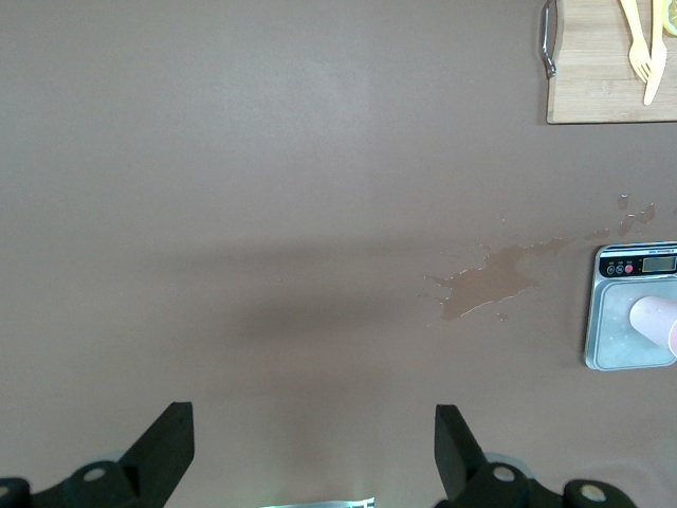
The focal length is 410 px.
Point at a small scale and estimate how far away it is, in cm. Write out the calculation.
Location: (633, 298)
Endpoints: (630, 245), (630, 368)
Size in pixels = 368 - 245 = 123 px
True size ≈ 19.7 cm
Depth = focal length · true size / size in pixels = 410 · 19.7 / 123 = 65.7 cm
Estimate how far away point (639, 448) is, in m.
0.719
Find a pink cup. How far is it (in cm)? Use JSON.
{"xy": [652, 312], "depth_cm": 57.9}
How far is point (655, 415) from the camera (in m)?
0.706
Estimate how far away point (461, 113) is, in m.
0.559
